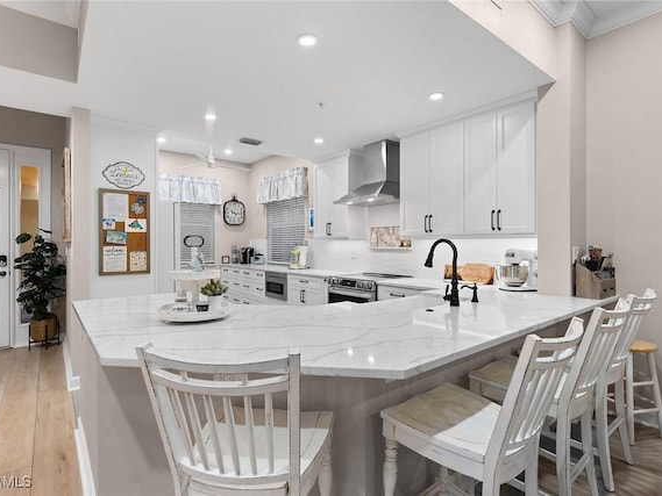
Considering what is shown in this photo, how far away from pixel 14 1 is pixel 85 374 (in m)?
2.56

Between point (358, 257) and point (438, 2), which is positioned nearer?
point (438, 2)

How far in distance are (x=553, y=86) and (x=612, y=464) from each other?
250 centimetres

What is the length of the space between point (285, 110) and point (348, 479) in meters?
2.84

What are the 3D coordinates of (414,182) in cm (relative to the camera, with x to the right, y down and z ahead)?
(86, -67, 380)

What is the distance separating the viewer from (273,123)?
3.60m

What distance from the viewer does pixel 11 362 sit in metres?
3.85

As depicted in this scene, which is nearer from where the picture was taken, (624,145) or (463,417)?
(463,417)

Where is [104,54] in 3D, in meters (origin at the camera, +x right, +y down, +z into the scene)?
(-1.43, -1.22, 2.28)

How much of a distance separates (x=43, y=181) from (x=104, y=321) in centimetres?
398

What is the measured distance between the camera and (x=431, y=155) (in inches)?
143

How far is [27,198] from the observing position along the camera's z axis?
454 cm

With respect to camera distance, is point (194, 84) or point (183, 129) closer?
point (194, 84)

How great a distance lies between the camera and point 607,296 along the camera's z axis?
2604 millimetres

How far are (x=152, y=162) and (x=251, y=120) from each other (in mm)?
1177

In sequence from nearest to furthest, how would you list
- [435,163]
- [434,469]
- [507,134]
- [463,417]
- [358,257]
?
[463,417], [434,469], [507,134], [435,163], [358,257]

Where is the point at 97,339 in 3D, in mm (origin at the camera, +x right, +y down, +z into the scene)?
(-919, 361, 1422)

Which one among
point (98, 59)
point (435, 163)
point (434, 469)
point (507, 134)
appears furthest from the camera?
point (435, 163)

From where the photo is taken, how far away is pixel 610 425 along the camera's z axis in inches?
82.7

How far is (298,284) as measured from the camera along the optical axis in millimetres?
4656

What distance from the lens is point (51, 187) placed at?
4632 millimetres

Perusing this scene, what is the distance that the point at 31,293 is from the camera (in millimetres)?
4223

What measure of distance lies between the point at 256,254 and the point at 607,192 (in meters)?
5.03
